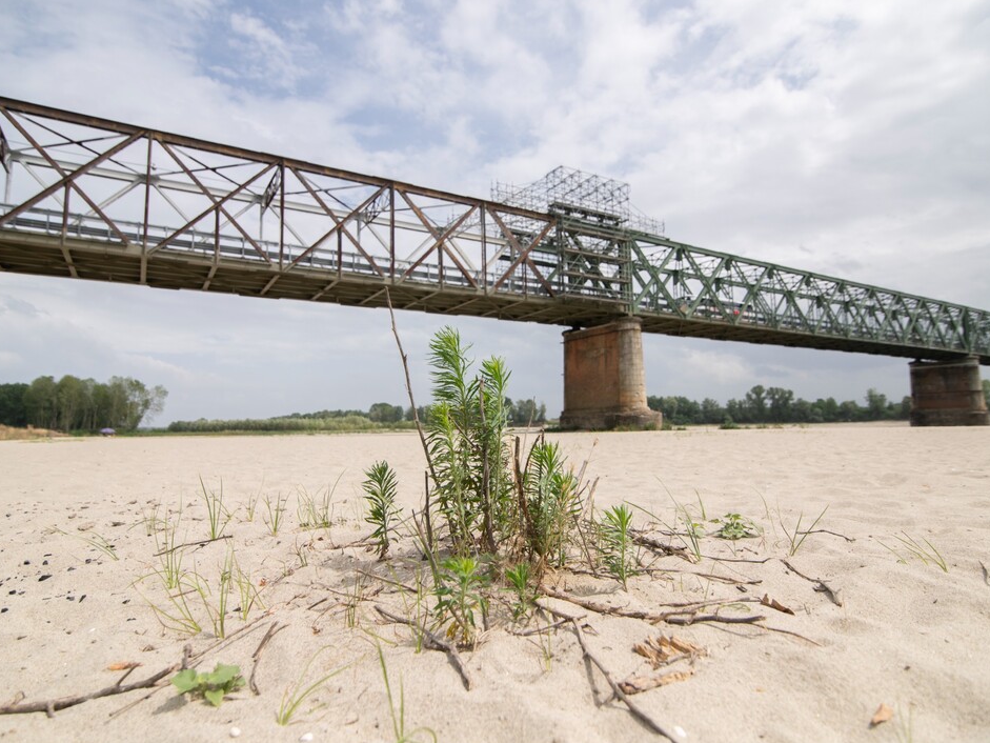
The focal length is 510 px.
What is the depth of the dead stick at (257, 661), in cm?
181.7
